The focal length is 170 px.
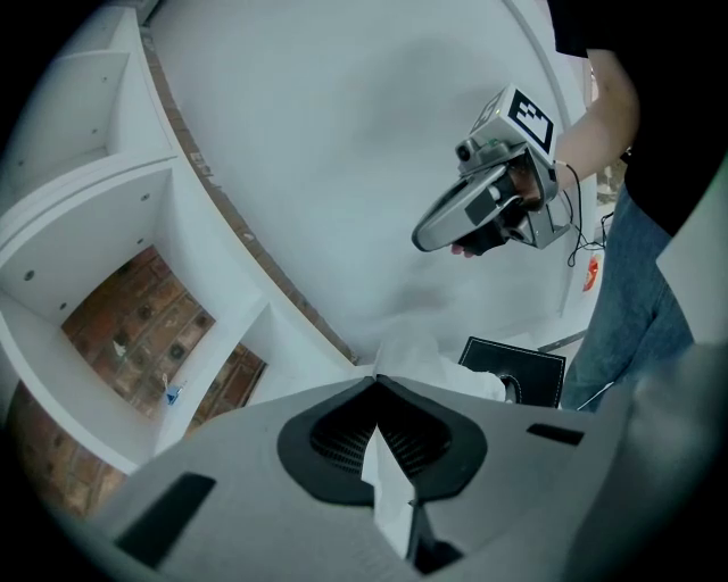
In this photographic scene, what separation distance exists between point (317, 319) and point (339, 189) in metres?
0.521

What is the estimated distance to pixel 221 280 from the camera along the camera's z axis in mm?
229

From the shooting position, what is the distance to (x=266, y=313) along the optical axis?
0.252 m

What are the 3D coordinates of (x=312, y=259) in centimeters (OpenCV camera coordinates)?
(-19.5, -11.1, 58.0)

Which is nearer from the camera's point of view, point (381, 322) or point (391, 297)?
point (391, 297)

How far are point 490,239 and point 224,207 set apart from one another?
70.9 centimetres

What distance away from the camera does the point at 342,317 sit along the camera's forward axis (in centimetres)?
73.5

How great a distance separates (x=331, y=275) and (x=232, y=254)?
41.8 centimetres

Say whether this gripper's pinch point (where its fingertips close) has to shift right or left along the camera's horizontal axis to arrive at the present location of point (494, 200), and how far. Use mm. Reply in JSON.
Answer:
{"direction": "right", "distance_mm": 96}

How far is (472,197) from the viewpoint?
0.116 meters

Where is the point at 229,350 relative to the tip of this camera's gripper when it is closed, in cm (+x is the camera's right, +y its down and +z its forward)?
(-17.1, 1.6, 5.4)

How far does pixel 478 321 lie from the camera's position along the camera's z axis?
64.2 centimetres

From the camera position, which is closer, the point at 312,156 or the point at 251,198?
the point at 312,156

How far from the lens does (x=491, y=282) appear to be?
526 millimetres

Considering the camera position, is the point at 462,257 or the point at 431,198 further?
the point at 462,257

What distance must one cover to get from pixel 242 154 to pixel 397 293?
697 millimetres

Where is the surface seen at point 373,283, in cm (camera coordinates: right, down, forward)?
(2.1, -2.8, 60.7)

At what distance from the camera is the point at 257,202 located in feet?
1.533

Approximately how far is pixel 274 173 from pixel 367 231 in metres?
0.333

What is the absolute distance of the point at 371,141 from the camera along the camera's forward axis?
35.0cm

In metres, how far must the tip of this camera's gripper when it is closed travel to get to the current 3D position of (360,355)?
0.846

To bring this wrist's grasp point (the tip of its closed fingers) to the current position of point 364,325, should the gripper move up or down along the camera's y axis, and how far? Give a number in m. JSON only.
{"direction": "down", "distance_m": 0.098}

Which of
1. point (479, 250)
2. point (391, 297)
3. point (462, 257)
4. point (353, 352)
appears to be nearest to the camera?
point (479, 250)

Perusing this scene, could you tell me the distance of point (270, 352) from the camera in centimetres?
34.7

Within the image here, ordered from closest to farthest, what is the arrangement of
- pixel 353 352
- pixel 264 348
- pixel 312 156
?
pixel 264 348, pixel 312 156, pixel 353 352

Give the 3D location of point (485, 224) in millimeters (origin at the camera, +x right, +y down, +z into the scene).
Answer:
(127, -73, 159)

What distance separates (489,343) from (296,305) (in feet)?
2.067
